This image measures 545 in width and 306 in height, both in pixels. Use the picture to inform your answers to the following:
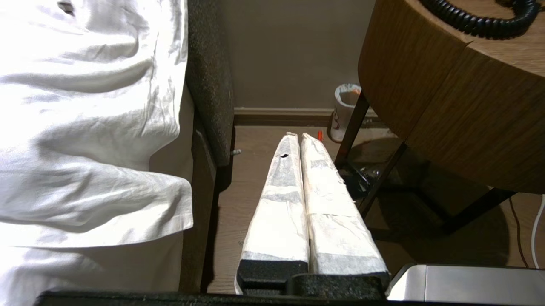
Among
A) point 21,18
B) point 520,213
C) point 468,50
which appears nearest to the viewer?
point 21,18

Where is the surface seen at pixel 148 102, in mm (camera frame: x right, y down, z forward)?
(-123, -56, 272)

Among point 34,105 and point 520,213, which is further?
point 520,213

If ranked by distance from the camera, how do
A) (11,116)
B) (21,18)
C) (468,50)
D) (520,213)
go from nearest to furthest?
(11,116), (21,18), (468,50), (520,213)

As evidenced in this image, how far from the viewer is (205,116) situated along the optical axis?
56.5cm

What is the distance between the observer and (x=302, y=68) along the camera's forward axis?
79.2 centimetres

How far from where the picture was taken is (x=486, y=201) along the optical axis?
597 mm

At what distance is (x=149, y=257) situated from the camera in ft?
1.007

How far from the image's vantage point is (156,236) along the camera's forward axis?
244mm

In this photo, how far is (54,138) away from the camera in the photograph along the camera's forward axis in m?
0.188

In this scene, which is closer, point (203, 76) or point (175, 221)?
point (175, 221)

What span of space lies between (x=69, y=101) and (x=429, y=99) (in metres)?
0.360

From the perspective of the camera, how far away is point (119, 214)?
229mm

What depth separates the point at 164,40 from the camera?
1.051 feet

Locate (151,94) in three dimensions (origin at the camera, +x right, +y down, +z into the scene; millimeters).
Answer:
(-127, -67, 287)

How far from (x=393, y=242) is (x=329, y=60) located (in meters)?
0.536

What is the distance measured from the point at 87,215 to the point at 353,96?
0.762 metres

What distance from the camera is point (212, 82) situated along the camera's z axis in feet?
1.768

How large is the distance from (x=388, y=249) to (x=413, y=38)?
0.598 meters

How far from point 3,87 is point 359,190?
31.51 inches

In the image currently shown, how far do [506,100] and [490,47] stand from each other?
0.053 metres

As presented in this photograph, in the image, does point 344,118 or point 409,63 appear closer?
point 409,63

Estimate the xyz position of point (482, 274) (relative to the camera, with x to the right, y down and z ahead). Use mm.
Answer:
(360, 199, 459)
